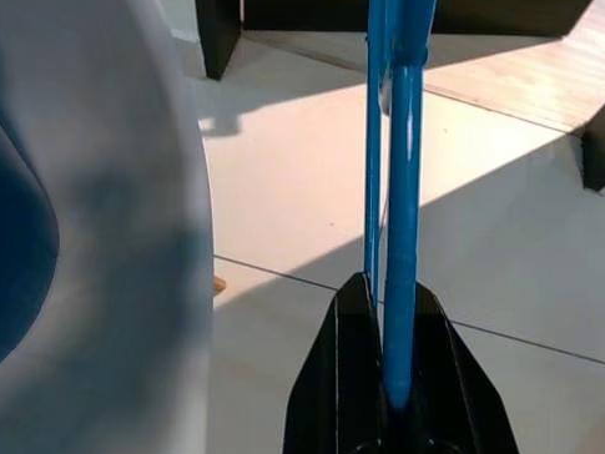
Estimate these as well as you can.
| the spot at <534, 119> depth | 97.2 cm |
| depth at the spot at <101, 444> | 34.9 cm |
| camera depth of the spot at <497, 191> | 87.9 cm |
